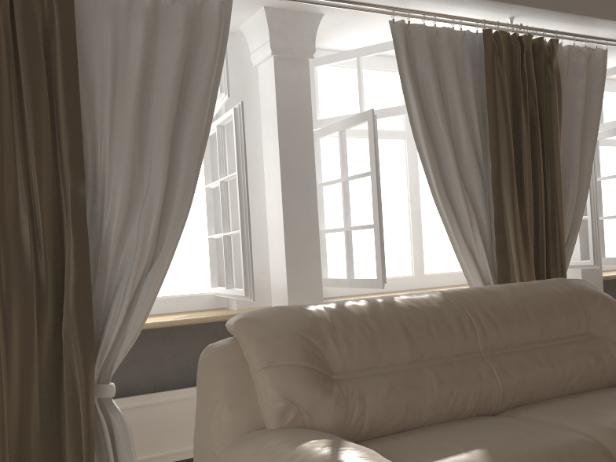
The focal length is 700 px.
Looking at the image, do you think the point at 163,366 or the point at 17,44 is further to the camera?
the point at 163,366

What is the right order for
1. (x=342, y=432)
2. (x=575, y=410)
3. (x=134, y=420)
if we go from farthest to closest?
(x=134, y=420) → (x=575, y=410) → (x=342, y=432)

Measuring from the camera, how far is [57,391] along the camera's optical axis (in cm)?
270

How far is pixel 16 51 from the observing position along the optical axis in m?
2.63

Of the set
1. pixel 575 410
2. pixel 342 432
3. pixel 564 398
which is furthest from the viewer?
pixel 564 398

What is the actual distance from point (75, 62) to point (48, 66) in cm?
10

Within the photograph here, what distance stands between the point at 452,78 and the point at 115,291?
198cm

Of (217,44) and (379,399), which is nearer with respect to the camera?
(379,399)

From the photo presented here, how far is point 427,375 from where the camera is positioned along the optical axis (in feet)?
7.96

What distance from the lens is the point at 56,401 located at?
2695 mm

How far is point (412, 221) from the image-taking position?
445cm

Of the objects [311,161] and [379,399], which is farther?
[311,161]

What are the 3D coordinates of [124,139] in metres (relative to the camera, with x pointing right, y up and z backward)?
(-0.72, 0.36, -2.81)

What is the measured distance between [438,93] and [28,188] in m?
1.98

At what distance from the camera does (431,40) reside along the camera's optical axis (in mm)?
3556

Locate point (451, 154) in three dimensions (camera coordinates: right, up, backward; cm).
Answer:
(73, 39, -353)

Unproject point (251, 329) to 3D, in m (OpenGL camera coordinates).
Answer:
(-0.19, -0.33, -2.36)

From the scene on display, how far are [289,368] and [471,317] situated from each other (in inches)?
32.3

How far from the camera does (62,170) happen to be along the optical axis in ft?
8.89

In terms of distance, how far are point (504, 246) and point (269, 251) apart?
4.06ft

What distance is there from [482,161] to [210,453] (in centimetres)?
218

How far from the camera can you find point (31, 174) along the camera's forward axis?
2.62 meters

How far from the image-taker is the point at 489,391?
2.49 m
